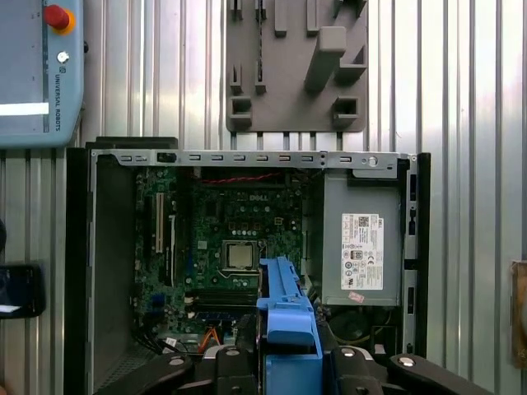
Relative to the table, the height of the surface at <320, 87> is 0.6 inches.
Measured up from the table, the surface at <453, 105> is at 0.0 inches.
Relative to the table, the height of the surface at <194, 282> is 0.7 inches.
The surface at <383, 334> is 6.0 inches above the table.
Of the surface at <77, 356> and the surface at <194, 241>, the surface at <194, 241> is lower.
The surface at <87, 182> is 6.7 inches above the table.
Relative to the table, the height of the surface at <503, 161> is 0.0 inches.
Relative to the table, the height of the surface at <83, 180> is 6.7 inches.
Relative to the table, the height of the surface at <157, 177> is 0.7 inches.
